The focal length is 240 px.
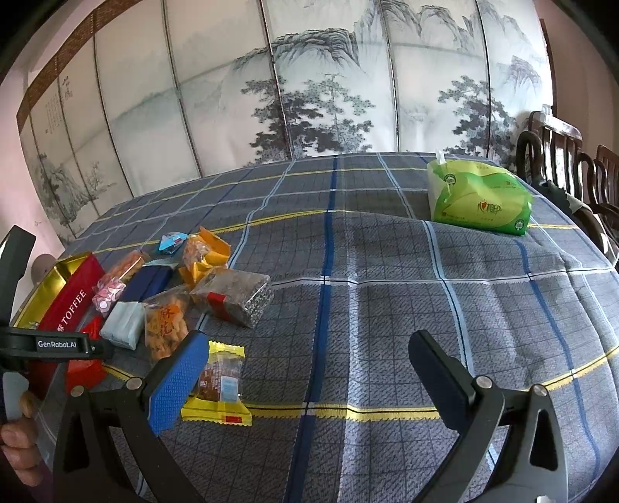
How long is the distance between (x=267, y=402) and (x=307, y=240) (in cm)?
17.1

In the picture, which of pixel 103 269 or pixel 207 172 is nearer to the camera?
pixel 103 269

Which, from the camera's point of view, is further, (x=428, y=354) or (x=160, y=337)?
(x=160, y=337)

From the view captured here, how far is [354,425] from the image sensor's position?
10.6 cm

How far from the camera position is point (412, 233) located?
21.6 cm

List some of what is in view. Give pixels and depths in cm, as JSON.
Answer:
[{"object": "green tissue pack", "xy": [477, 199], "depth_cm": 20.8}, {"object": "yellow-edged packet", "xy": [220, 380], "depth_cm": 12.1}]

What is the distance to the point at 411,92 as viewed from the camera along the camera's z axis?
2.523 ft

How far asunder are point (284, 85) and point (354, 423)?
105.7 centimetres

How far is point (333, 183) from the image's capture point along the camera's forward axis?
388 millimetres

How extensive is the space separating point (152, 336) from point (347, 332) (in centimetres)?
15.0

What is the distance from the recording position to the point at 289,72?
735 mm

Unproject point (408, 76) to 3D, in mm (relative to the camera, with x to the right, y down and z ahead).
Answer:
(427, -803, 721)

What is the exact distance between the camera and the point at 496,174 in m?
0.20

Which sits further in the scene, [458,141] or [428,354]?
[458,141]

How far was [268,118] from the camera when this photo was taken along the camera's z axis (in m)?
0.87

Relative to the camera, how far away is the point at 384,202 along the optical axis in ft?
1.01

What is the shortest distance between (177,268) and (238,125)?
0.91 metres

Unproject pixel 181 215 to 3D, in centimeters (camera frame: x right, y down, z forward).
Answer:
(-24.1, -9.0, 39.8)
